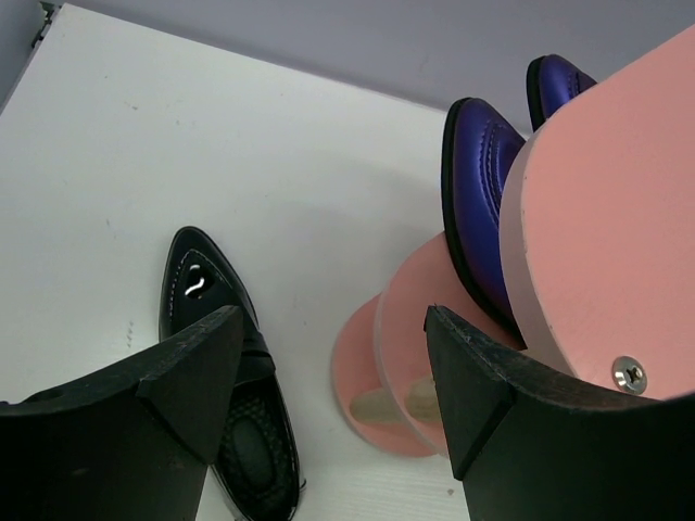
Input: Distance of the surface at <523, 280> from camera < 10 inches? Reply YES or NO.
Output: YES
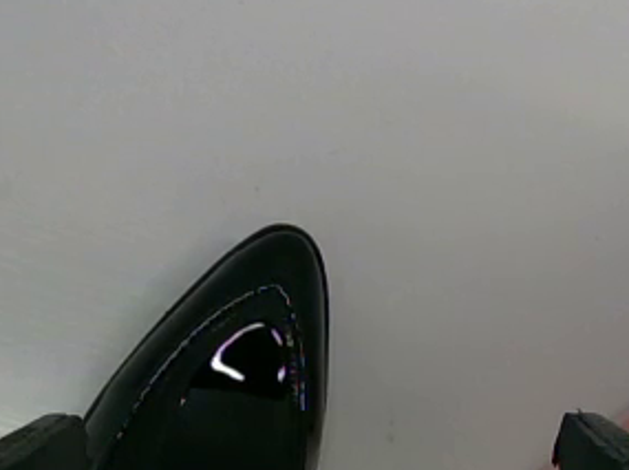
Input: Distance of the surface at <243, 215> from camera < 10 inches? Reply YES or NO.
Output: NO
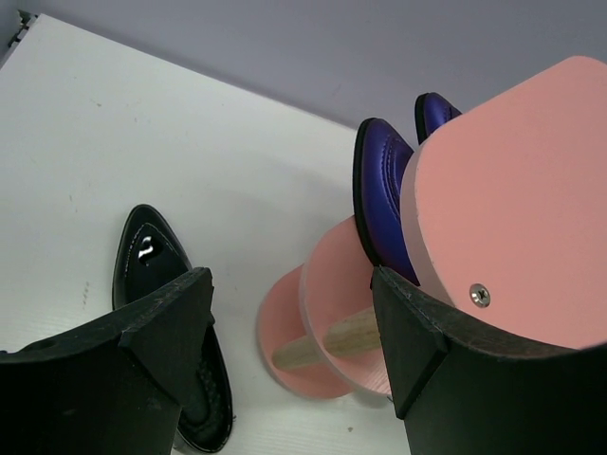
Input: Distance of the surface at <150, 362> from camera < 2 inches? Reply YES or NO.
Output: NO
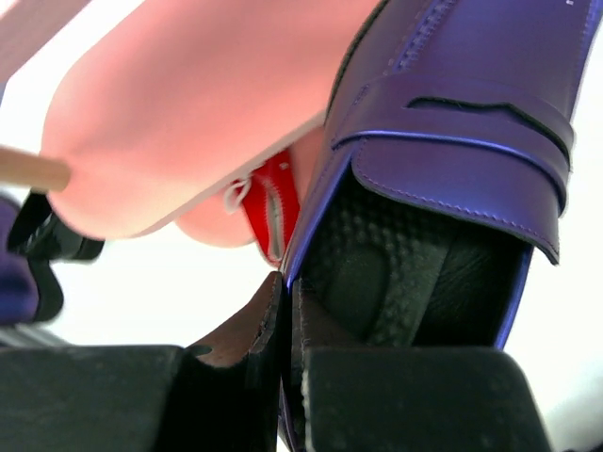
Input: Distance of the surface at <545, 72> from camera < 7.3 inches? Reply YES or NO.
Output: YES
